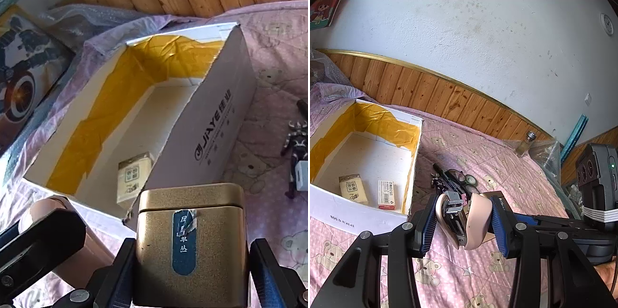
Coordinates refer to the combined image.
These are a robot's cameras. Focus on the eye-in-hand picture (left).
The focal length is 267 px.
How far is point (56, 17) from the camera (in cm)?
68.2
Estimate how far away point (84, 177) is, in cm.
41.7
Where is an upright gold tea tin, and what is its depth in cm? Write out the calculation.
Pixel: (192, 248)
Endpoints: (136, 246), (246, 246)
Size in pixels = 246 − 136 = 110 px
True size ≈ 4.5 cm
Depth = focal length × true size / size in pixels = 267 × 4.5 / 110 = 10.9 cm
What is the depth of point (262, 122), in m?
0.370
